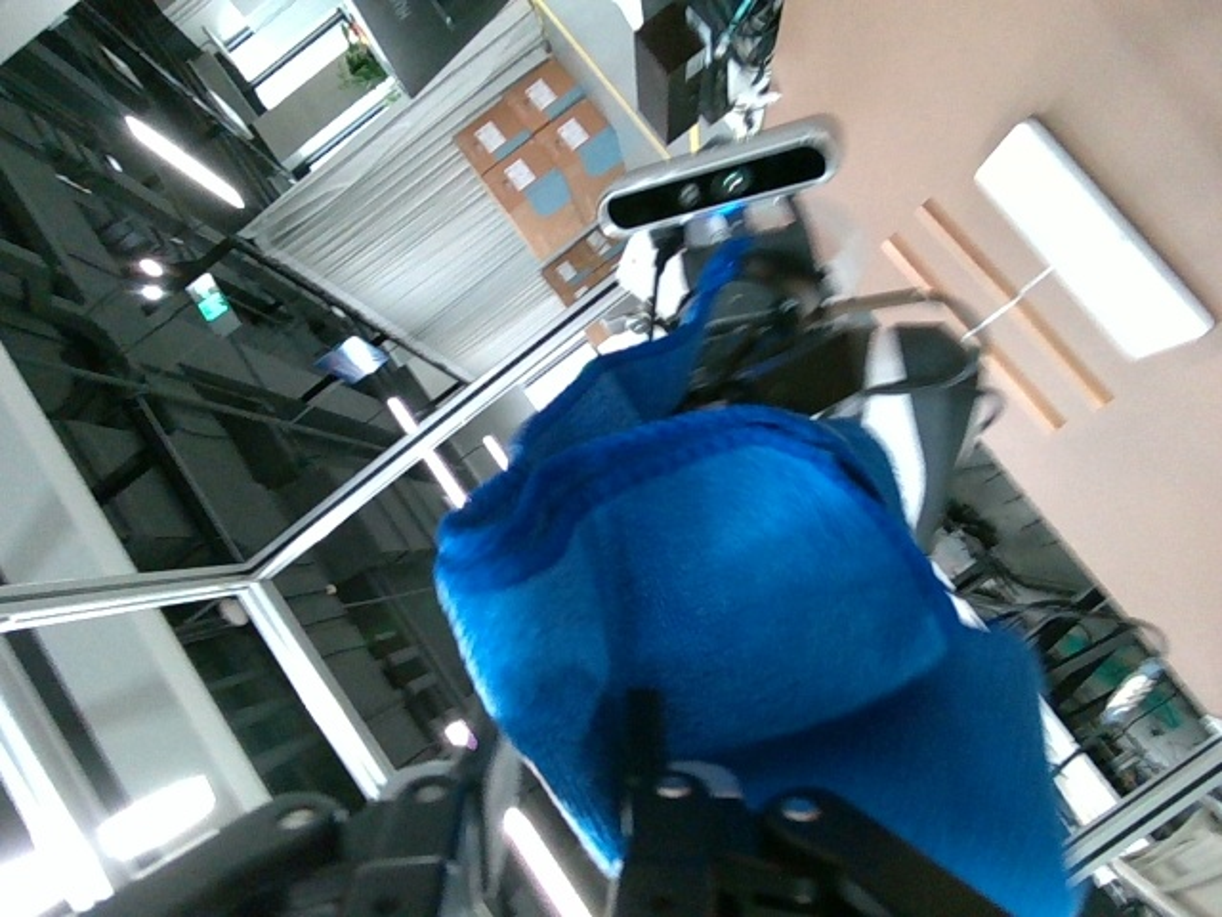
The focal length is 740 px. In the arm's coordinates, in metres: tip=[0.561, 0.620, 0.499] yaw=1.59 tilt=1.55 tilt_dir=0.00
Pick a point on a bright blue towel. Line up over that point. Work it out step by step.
Bright blue towel: at (722, 558)
Where the gripper would land: (894, 503)
Error right in the image ≈ -0.017 m
Error up in the image ≈ 0.017 m, ignoring height (the point only appears below the landing spot because of the viewpoint)
Image right, in the arm's axes = (cos(yaw), sin(yaw)) = (cos(1.59), sin(1.59)) = (-0.019, 1.000)
Image up, in the arm's axes = (-sin(yaw), cos(yaw)) = (-1.000, -0.019)
Move = error right × image right + error up × image up = -0.017 × (-0.019, 1.000) + 0.017 × (-1.000, -0.019) = (-0.017, -0.017) m
Target = tip + move = (0.561, 0.620) + (-0.017, -0.017) = (0.544, 0.603) m
Length of the move = √((-0.017)² + (-0.017)²) = 0.024 m
Already lined up (within 0.02 m)? 0.024 ≥ 0.02, so no
